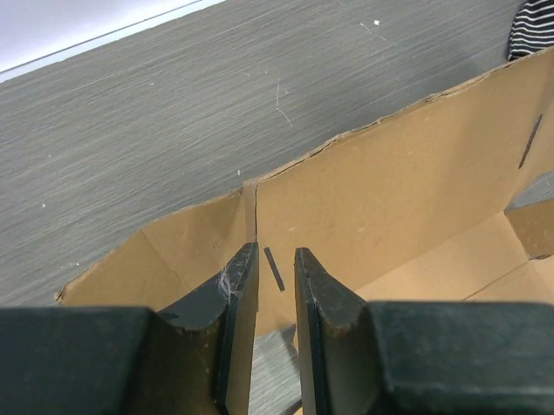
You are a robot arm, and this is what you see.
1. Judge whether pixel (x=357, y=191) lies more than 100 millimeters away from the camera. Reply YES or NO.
YES.
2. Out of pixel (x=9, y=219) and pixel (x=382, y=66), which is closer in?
Pixel (x=9, y=219).
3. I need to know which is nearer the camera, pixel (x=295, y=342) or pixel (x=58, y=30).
Pixel (x=295, y=342).
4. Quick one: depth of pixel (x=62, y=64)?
~386 millimeters.
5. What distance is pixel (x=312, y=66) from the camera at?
~404 millimeters.
